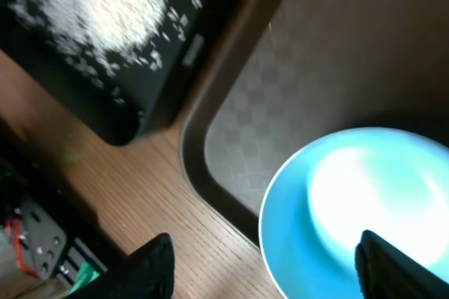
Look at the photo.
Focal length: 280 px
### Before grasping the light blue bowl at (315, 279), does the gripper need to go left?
No.

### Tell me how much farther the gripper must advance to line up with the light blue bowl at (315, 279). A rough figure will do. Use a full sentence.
Projected onto the approach axis, the distance from the fingertips to the light blue bowl at (315, 279) comes to 6 centimetres.

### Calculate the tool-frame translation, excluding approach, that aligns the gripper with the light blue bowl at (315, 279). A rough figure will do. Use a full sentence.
Aligning the claw with the light blue bowl at (315, 279) in gripper coordinates takes 4 centimetres right and 8 centimetres down.

